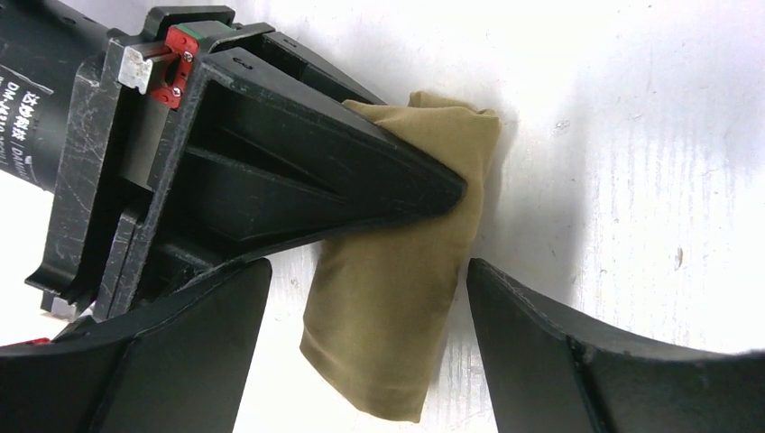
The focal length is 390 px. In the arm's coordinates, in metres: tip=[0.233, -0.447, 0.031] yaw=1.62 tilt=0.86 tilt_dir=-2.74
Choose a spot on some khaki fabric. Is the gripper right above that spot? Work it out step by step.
Khaki fabric: pixel (383, 284)
Spot straight below the gripper: (366, 265)
Error right in the picture ≈ 0.012 m
Error up in the picture ≈ -0.004 m
Picture right, in the arm's axes = (cos(yaw), sin(yaw)) = (cos(1.62), sin(1.62)) = (-0.049, 0.999)
Picture up, in the arm's axes = (-sin(yaw), cos(yaw)) = (-0.999, -0.049)
Move = error right * picture right + error up * picture up = 0.012 * (-0.049, 0.999) + (-0.004) * (-0.999, -0.049) = (0.003, 0.012) m
New position = tip + move = (0.233, -0.447) + (0.003, 0.012) = (0.236, -0.435) m
Distance to move = sqrt(0.003^2 + 0.012^2) = 0.012 m
Lined up (within 0.02 m)? 0.012 < 0.02, so yes
